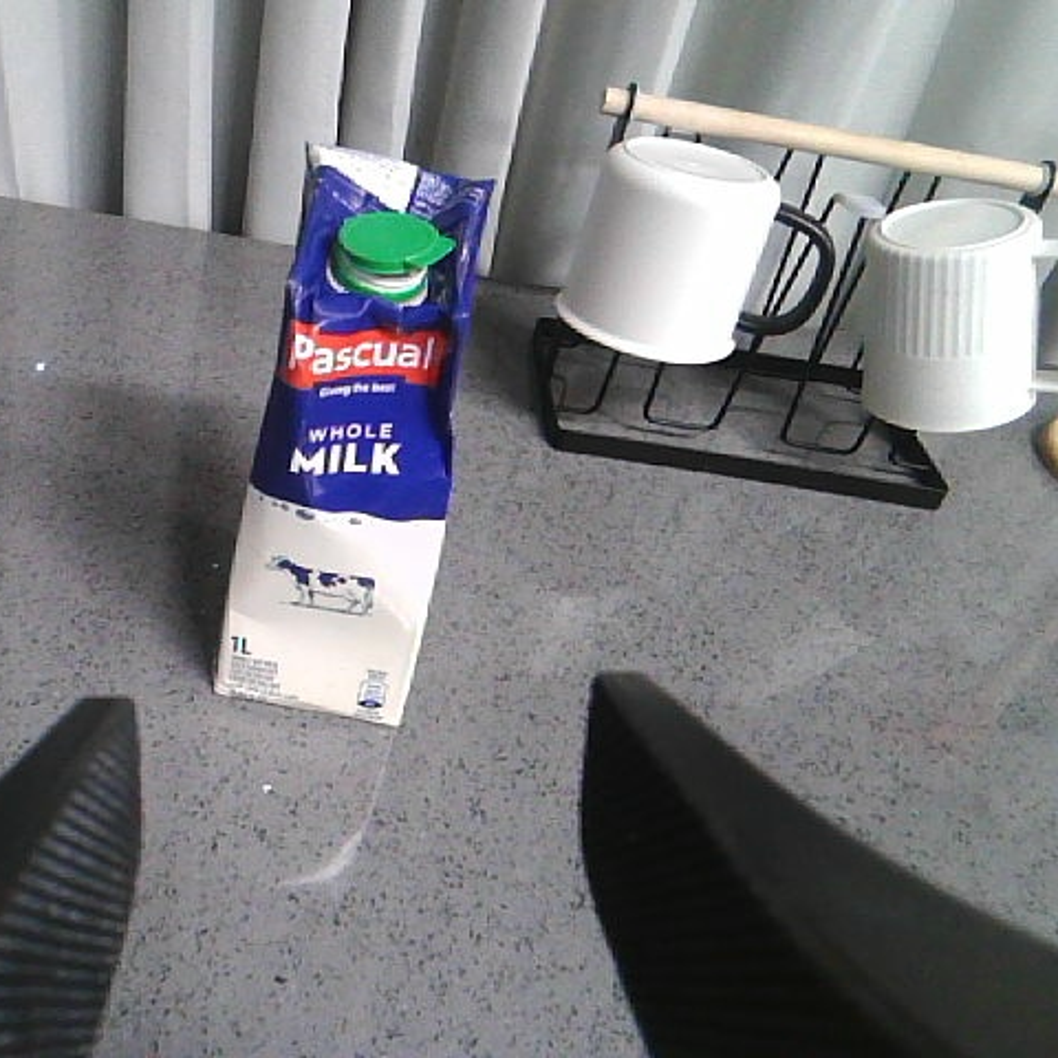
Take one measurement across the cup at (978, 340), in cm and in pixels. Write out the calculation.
Real size ~ 11.7 cm
Endpoints: (978, 199), (978, 428)
Size in the image = 428 - 199 = 229 px
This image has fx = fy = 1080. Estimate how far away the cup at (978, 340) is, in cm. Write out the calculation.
Distance = focal length * real size / size in the image = 1080 * 11.7 / 229 = 55.2 cm
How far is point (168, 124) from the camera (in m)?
0.699
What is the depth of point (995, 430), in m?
0.719
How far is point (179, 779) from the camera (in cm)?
38.9
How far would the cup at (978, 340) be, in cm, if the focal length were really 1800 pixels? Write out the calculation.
Distance = focal length * real size / size in the image = 1800 * 11.7 / 229 = 92.0 cm
